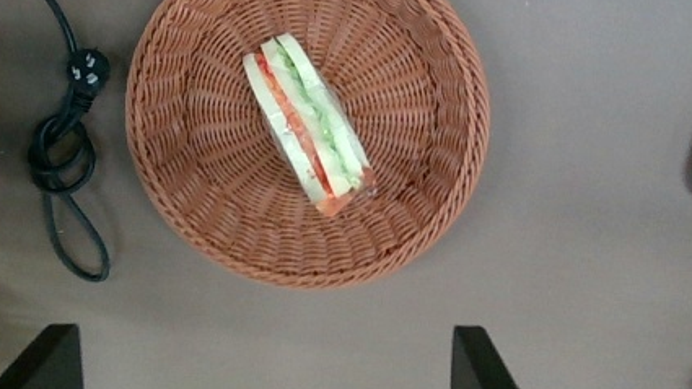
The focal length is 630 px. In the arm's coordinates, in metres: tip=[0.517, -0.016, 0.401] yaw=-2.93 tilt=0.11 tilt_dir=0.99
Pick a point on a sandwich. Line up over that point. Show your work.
Sandwich: pixel (303, 126)
Where the gripper would land: (333, 98)
Gap right in the picture ≈ -0.021 m
Gap up in the picture ≈ -0.018 m
Picture right, in the arm's axes = (cos(yaw), sin(yaw)) = (cos(-2.93), sin(-2.93)) = (-0.978, -0.210)
Picture up, in the arm's axes = (-sin(yaw), cos(yaw)) = (0.210, -0.978)
Move = gap right × picture right + gap up × picture up = -0.021 × (-0.978, -0.210) + (-0.018) × (0.210, -0.978) = (0.017, 0.022) m
Goal = tip + move = (0.517, -0.016) + (0.017, 0.022) = (0.534, 0.006) m
Length of the move = √(0.017² + 0.022²) = 0.028 m
Lined up to begin with (within 0.02 m)? 0.028 ≥ 0.02, so no
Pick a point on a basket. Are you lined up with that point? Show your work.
Basket: pixel (202, 139)
Where the gripper would land: (333, 98)
Gap right in the picture ≈ -0.119 m
Gap up in the picture ≈ -0.051 m
Picture right, in the arm's axes = (cos(yaw), sin(yaw)) = (cos(-2.93), sin(-2.93)) = (-0.978, -0.210)
Picture up, in the arm's axes = (-sin(yaw), cos(yaw)) = (0.210, -0.978)
Move = gap right × picture right + gap up × picture up = -0.119 × (-0.978, -0.210) + (-0.051) × (0.210, -0.978) = (0.106, 0.075) m
Goal = tip + move = (0.517, -0.016) + (0.106, 0.075) = (0.623, 0.059) m
Length of the move = √(0.106² + 0.075²) = 0.130 m
Lined up (within 0.02 m)? 0.130 ≥ 0.02, so no
